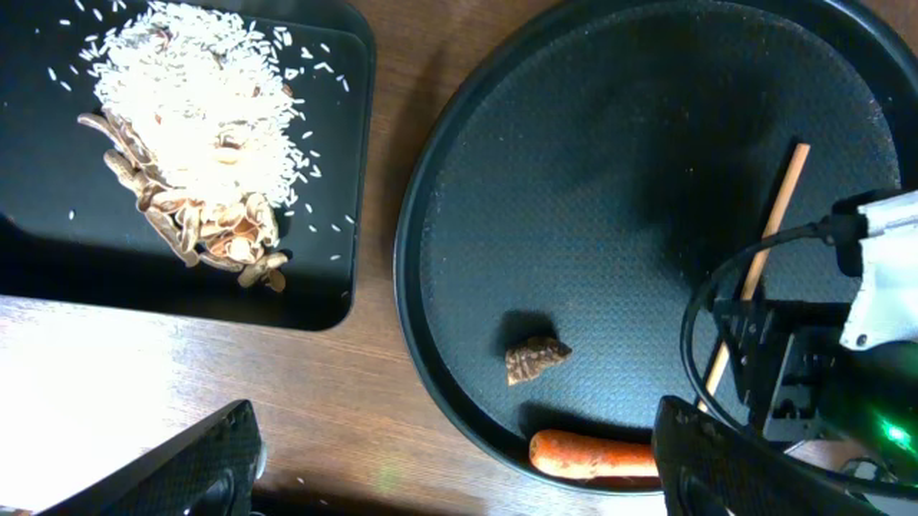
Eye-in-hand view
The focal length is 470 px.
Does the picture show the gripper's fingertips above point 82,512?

Yes.

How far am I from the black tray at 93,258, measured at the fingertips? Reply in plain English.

Straight-line range from the fingertips to the black tray at 93,258: 324 mm.

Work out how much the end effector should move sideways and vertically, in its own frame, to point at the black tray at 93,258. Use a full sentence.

To center the black tray at 93,258 on the tool axis, the gripper moves 244 mm left and 63 mm down.

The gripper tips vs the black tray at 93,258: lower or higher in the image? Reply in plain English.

The gripper tips are lower in the image.

